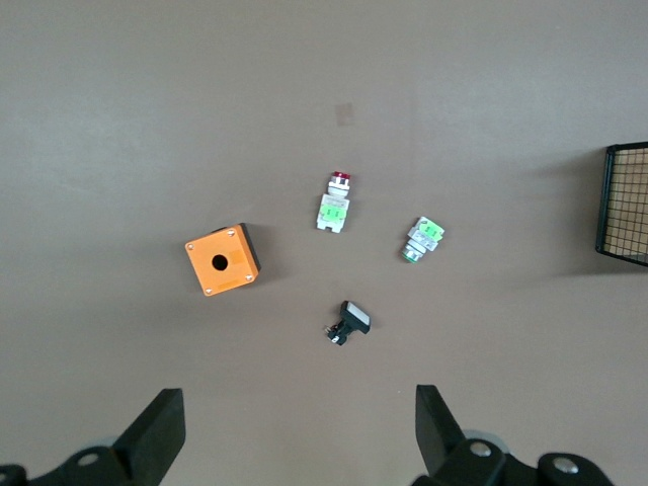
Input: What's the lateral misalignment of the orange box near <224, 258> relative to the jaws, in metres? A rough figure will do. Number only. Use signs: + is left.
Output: +0.13
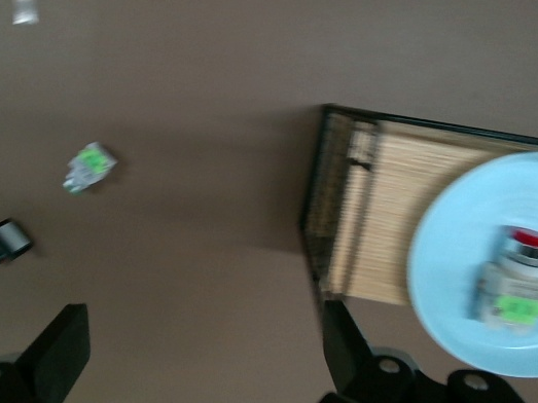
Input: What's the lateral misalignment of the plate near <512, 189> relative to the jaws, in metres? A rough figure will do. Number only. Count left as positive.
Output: -0.23
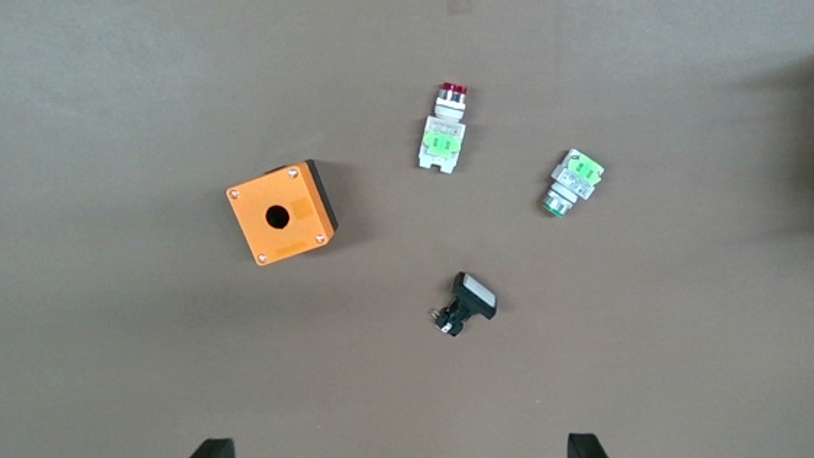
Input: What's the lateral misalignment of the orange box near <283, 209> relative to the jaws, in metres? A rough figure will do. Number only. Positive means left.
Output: +0.14
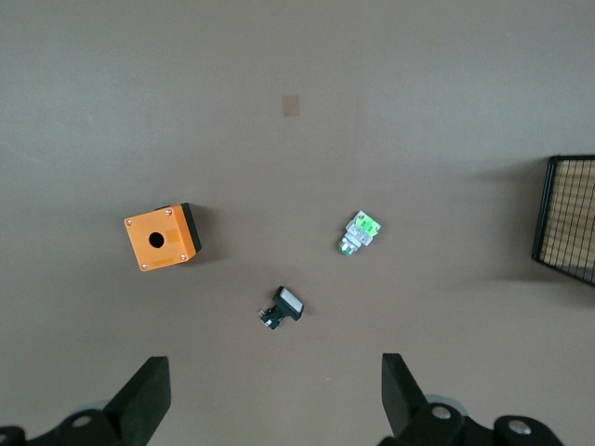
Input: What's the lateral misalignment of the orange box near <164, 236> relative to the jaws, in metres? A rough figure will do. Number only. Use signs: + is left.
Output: +0.17
